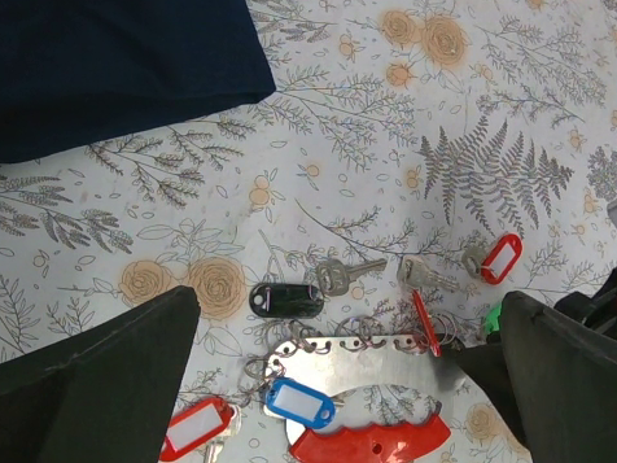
Could you tell me the width of the blue-tagged key?
[1] 85 mm [2] 43 mm [3] 22 mm
Answer: 3
Which is more close to camera, the dark blue cloth or the blue-tagged key?
[1] the dark blue cloth [2] the blue-tagged key
Answer: 1
Tell me the distance between the blue-tagged key located at [289, 398] and the dark blue cloth located at [87, 29].
[1] 128 mm [2] 241 mm
Answer: 2
